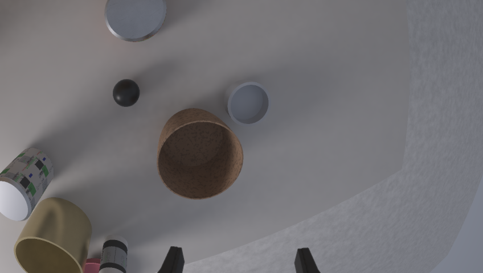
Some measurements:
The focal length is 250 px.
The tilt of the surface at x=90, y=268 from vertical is 90 degrees.
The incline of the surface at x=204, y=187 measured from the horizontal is 88 degrees.
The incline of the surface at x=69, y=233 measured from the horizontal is 90 degrees.
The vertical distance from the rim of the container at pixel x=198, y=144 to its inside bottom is 3.4 inches.
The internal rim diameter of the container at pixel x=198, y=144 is 4.4 inches.
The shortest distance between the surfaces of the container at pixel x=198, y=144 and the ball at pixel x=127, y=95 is 2.1 inches.
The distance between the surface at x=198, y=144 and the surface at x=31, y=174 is 10.7 inches.
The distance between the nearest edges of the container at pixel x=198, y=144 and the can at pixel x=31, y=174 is 7.6 inches.
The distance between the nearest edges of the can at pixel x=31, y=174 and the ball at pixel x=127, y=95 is 6.4 inches.
